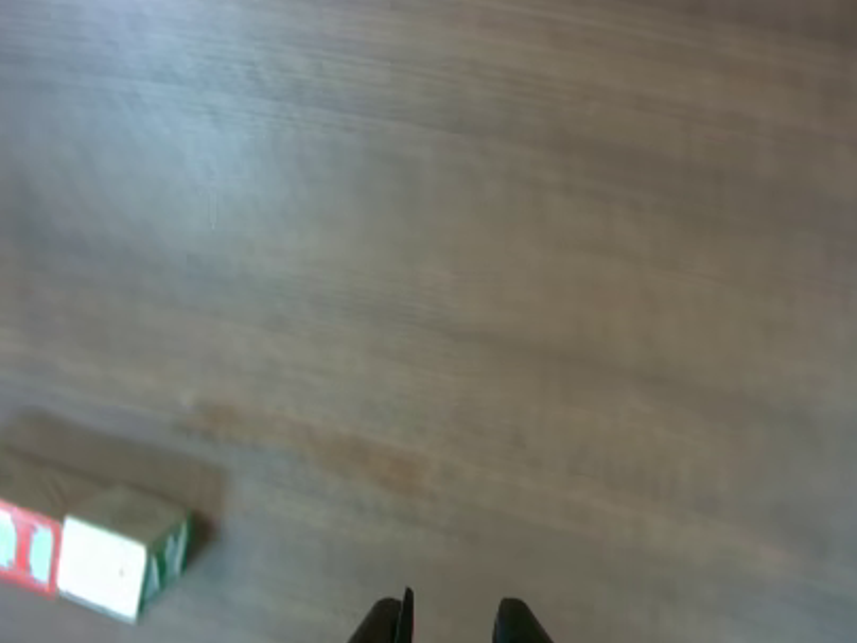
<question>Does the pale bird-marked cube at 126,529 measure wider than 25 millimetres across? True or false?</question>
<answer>True.</answer>
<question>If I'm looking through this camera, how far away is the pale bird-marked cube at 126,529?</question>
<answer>Roughly 228 millimetres.</answer>
